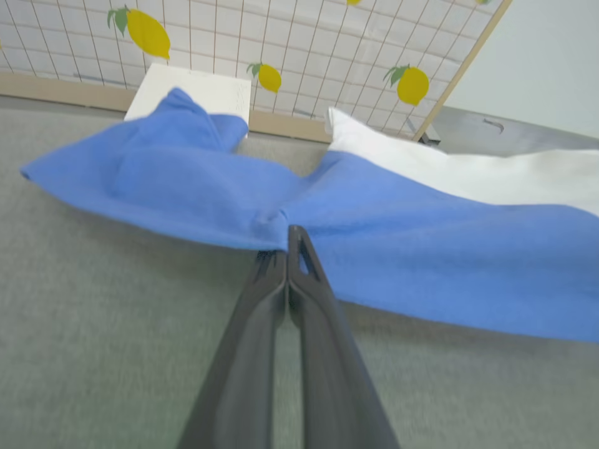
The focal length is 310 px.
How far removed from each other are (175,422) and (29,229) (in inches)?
5.01

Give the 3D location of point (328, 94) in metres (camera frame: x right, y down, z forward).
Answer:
(0.070, -0.310, 0.715)

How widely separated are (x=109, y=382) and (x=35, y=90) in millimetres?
840

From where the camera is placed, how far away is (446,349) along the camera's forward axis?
16.8 cm

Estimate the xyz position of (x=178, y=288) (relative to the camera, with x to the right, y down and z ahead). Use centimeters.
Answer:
(-6.2, 3.3, 15.2)

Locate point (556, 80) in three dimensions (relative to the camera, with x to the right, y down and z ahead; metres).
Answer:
(0.756, -0.423, 0.900)

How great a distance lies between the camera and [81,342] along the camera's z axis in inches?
5.03

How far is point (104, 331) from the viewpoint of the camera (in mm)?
132

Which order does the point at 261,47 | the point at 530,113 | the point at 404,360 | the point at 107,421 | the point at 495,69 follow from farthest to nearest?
the point at 530,113 > the point at 495,69 > the point at 261,47 > the point at 404,360 > the point at 107,421

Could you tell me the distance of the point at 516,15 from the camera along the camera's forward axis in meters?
0.737

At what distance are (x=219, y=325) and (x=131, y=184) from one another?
0.090m

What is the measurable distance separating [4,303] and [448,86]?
0.844m

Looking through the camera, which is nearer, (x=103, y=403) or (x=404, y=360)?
(x=103, y=403)

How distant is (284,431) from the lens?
0.128 metres

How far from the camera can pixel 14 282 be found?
0.135 meters

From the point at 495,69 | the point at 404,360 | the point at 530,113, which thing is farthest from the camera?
the point at 530,113

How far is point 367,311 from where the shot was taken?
0.170 metres

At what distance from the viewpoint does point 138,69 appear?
0.626 metres

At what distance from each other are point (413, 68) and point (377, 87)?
82 mm

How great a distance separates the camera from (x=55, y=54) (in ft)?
1.906

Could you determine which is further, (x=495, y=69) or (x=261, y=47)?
(x=495, y=69)

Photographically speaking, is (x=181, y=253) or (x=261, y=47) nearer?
(x=181, y=253)

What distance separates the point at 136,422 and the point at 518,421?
0.178 meters
